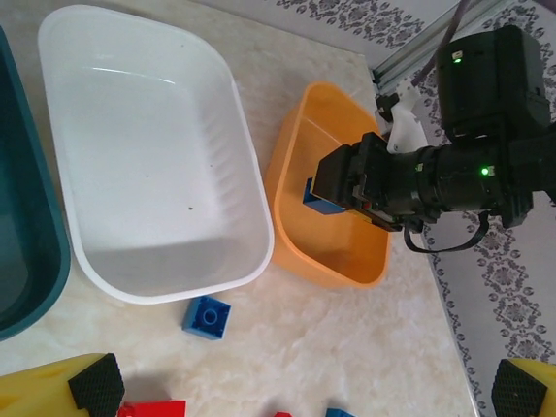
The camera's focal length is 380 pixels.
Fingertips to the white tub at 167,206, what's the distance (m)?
Approximately 0.305 m.

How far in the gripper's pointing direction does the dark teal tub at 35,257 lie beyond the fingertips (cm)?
Approximately 16.8 cm.

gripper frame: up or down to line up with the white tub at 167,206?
Down.

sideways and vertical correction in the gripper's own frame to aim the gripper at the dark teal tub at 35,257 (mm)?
Left: 197 mm, down: 62 mm.

